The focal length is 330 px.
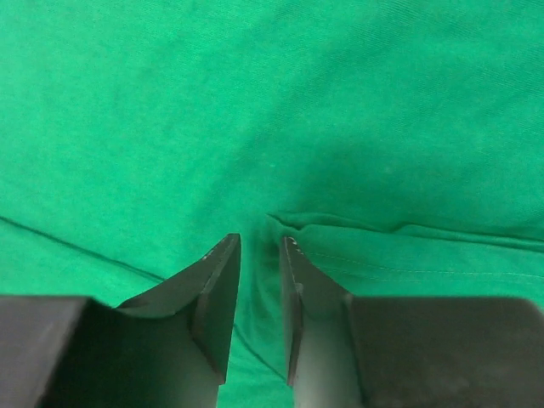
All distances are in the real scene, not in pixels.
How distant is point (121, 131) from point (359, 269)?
0.469ft

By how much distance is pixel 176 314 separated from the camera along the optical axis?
0.062m

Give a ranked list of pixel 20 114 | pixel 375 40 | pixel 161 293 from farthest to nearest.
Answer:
1. pixel 20 114
2. pixel 375 40
3. pixel 161 293

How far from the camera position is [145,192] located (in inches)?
7.19

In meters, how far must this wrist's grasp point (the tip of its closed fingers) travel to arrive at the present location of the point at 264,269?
0.032

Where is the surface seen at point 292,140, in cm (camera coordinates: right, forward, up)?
(1.0, 15.6, 3.2)

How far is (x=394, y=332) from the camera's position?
32 millimetres

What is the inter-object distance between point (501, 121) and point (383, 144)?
0.046 metres

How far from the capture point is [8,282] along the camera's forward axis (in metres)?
0.228

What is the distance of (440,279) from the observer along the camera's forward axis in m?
0.156

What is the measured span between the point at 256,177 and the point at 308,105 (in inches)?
1.66

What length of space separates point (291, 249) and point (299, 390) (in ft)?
0.185

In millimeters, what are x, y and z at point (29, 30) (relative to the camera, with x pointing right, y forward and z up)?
(-125, 170, 92)

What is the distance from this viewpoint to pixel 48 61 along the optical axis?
17.3cm

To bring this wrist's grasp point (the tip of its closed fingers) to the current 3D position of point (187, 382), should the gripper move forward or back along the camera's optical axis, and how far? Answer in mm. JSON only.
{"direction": "back", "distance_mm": 80}

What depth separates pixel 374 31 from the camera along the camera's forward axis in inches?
5.31

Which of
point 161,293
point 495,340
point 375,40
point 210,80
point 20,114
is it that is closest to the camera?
point 495,340

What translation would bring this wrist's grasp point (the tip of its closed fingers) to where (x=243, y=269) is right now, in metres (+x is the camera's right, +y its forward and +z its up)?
(-0.009, 0.032, -0.016)

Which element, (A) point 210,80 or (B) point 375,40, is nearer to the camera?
(B) point 375,40

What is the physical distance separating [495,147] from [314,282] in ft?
0.339

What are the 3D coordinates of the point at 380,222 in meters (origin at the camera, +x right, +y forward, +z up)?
(0.051, 0.157, -0.006)

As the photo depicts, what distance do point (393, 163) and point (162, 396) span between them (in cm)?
12.7

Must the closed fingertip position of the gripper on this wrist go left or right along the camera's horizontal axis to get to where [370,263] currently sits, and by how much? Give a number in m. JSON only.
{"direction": "right", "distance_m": 0.054}

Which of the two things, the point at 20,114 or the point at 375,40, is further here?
the point at 20,114

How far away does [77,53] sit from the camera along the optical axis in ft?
0.549

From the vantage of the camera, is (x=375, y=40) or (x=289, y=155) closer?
(x=375, y=40)

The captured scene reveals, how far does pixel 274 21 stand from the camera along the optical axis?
0.142m
